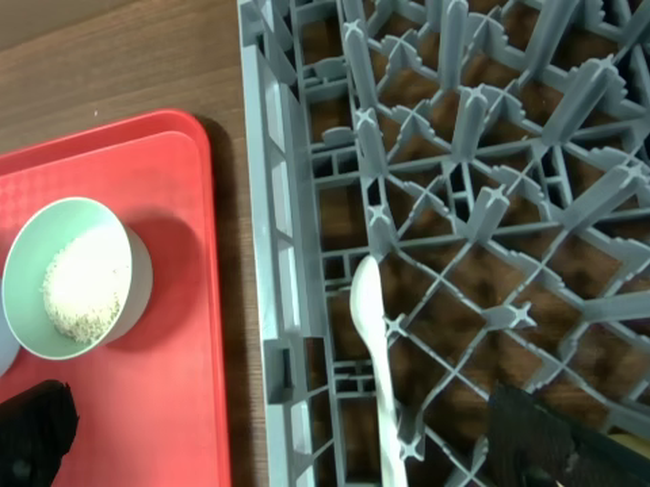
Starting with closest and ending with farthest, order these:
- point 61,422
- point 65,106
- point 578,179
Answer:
point 61,422, point 578,179, point 65,106

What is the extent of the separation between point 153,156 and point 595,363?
34.3 cm

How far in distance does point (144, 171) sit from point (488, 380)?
301 millimetres

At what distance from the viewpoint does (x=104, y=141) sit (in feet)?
1.208

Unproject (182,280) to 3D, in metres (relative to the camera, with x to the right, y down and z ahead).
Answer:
(-0.111, 0.029, 0.331)

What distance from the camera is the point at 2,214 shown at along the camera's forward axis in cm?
38.5

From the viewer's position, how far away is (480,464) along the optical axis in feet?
0.831

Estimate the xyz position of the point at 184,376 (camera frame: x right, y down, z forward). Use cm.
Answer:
(-10.4, 9.9, 31.6)

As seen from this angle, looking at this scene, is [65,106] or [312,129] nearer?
[312,129]

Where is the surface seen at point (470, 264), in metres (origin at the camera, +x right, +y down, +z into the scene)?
(0.091, 0.013, 0.290)

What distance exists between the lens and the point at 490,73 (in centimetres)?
31.1

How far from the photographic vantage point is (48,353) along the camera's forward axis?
295 millimetres

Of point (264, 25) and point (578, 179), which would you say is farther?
point (578, 179)

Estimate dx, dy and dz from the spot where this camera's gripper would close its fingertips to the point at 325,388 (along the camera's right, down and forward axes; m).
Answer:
(0.010, 0.056, 0.182)

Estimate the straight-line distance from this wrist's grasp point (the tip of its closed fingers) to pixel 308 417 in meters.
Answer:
0.143

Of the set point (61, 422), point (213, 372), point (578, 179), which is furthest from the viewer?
point (213, 372)

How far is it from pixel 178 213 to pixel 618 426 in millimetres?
312

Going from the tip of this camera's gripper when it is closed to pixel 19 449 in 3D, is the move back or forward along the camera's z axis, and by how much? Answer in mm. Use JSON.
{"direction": "back", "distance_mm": 23}

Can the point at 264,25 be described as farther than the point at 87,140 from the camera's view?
No

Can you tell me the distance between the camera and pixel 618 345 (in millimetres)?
265

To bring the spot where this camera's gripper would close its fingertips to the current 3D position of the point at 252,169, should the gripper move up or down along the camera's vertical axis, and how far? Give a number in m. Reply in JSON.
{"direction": "up", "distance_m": 0.073}

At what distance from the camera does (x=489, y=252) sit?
0.288 meters

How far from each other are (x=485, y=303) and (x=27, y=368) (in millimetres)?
364

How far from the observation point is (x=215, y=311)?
1.000 ft

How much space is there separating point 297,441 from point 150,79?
0.330 meters

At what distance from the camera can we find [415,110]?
0.292 metres

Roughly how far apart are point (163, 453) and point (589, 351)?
0.940 ft
